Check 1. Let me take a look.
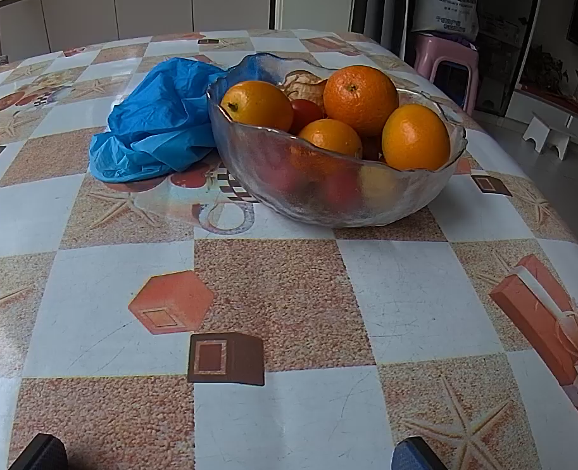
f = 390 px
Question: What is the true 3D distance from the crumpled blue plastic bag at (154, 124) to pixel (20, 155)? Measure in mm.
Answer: 112

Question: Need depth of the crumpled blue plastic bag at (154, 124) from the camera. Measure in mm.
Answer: 199

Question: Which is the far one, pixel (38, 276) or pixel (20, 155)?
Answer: pixel (20, 155)

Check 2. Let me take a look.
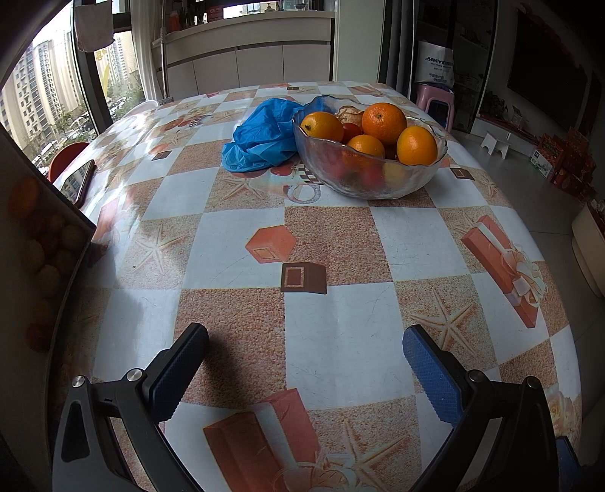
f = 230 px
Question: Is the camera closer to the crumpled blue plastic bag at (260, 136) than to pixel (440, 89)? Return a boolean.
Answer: true

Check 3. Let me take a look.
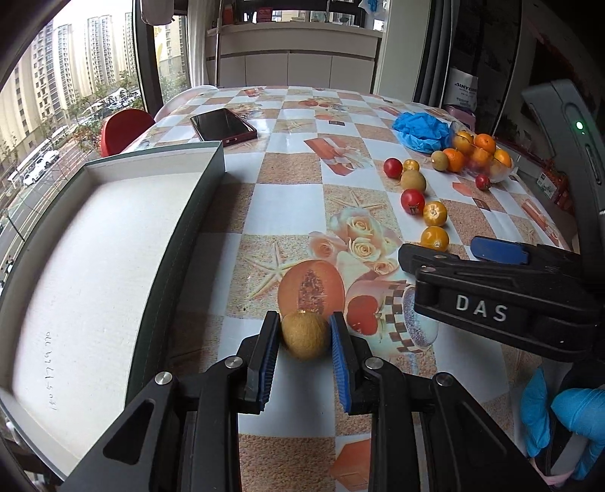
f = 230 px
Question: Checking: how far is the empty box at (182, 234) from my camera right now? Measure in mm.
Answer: 131

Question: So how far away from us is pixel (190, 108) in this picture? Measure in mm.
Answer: 381

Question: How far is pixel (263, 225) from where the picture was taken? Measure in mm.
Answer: 175

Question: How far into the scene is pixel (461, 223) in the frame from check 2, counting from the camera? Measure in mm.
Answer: 160

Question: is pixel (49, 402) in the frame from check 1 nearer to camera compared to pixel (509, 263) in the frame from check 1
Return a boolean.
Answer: true

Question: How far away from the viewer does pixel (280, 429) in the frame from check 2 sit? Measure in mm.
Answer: 86

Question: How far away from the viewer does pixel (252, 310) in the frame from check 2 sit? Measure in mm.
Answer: 121

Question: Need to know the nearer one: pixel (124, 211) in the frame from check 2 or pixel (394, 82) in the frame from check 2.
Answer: pixel (124, 211) in the frame from check 2

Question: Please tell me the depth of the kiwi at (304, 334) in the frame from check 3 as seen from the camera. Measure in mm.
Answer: 103

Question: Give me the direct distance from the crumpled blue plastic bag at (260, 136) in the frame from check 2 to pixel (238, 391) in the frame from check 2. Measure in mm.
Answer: 196

